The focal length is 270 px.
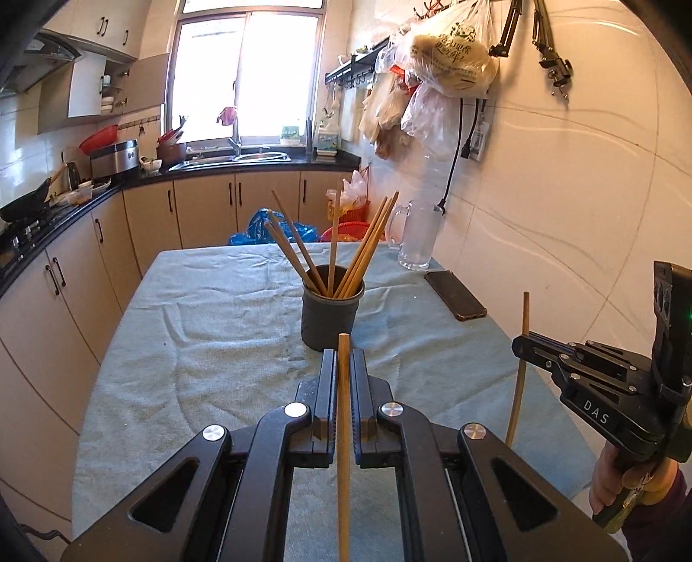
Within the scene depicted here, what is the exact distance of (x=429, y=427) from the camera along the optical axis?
64 mm

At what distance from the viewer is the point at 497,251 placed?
1.988 ft

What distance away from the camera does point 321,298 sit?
32.0 centimetres

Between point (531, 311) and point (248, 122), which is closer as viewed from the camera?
point (531, 311)

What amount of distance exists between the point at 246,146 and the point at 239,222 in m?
0.688

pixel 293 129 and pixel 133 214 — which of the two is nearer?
pixel 133 214

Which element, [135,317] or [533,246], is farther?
[533,246]

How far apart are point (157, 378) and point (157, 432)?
0.085m

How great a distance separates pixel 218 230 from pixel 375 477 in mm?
1515

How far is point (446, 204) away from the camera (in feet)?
2.559

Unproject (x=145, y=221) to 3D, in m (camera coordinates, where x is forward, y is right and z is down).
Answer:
(1.221, -1.176, -0.398)

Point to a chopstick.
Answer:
(344, 432)

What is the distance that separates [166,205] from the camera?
4.019 feet

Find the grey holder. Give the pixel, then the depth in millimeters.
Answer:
[331,314], 333 millimeters

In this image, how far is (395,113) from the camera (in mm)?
843

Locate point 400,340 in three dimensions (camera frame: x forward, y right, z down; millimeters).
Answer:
(414, 91, 85)

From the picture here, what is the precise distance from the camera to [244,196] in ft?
4.466

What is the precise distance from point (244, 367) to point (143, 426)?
0.166 meters

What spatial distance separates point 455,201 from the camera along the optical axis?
0.737m

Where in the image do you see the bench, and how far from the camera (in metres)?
[195,324], 0.379 metres
